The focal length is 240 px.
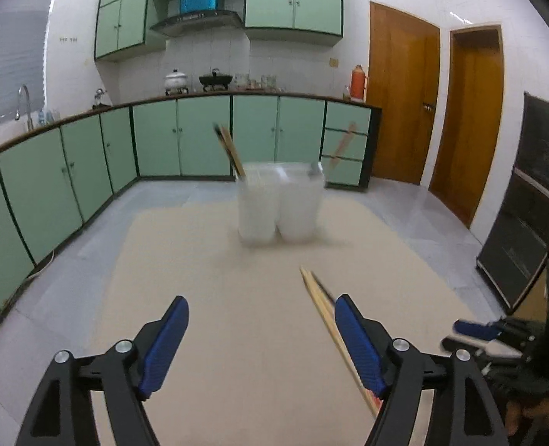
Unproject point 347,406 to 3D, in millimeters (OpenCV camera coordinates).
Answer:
(80, 189, 183)

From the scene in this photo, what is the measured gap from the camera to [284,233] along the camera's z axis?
0.436 metres

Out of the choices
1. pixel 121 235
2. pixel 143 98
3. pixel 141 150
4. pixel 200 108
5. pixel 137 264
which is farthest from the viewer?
pixel 143 98

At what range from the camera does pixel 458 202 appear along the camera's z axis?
1947 mm

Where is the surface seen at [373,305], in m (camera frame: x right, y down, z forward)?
(0.146, 0.119, 0.310)

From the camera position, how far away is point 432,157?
2.210 metres

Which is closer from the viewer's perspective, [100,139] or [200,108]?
[100,139]

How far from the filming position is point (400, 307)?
0.305 meters

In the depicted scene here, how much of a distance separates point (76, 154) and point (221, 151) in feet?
3.797

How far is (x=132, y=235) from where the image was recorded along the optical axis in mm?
409

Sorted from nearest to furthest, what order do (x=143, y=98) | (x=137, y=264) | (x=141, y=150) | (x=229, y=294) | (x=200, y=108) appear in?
1. (x=229, y=294)
2. (x=137, y=264)
3. (x=200, y=108)
4. (x=141, y=150)
5. (x=143, y=98)

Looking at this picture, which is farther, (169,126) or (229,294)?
(169,126)

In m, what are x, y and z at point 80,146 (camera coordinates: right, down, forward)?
(-1.274, -0.531, 1.112)

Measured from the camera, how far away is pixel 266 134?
1789mm

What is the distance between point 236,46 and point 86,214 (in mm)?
1997

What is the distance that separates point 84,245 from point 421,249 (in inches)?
84.82

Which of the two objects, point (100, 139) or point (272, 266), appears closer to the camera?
point (272, 266)

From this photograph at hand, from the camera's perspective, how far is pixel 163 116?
5.570ft

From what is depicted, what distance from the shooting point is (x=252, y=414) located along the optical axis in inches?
6.87

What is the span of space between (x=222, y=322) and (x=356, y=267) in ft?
0.781

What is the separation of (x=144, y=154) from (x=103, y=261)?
48.35 inches

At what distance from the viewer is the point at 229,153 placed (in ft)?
1.032

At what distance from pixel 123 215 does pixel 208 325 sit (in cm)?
154.7
